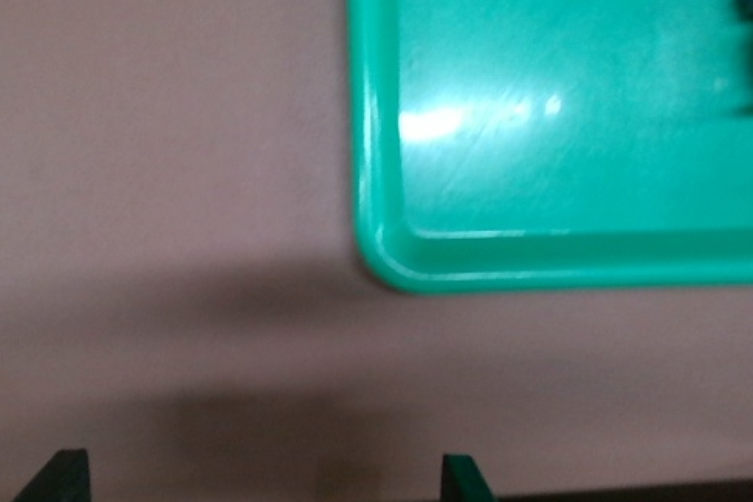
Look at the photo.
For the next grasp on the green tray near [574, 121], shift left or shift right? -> right
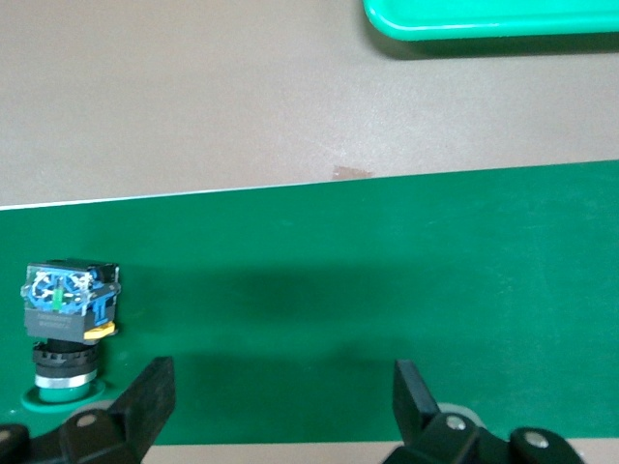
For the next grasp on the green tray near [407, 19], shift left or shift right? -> right
